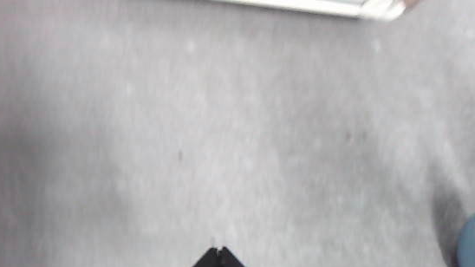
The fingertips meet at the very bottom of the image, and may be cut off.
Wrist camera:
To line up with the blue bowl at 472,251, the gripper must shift right.
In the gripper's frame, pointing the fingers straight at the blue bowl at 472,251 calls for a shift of 25.2cm right and 13.1cm down.
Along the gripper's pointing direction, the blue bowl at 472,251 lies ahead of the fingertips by 22.8cm.
